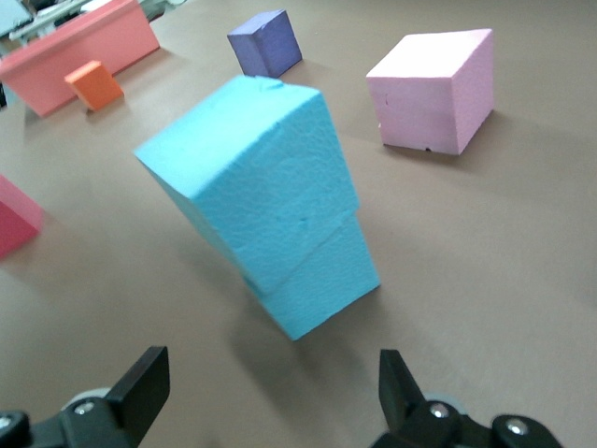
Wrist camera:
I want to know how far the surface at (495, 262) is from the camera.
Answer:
19.2 centimetres
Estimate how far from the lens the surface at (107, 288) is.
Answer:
29.6 centimetres
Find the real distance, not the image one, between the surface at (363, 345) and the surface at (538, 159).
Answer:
16.5 centimetres
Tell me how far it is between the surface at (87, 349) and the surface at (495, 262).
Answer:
27.4 centimetres
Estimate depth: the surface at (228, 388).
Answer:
19.8 centimetres
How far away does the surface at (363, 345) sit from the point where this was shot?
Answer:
18.7 centimetres
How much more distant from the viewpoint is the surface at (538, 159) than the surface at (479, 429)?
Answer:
12.7 centimetres
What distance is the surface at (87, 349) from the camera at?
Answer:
25.7 centimetres
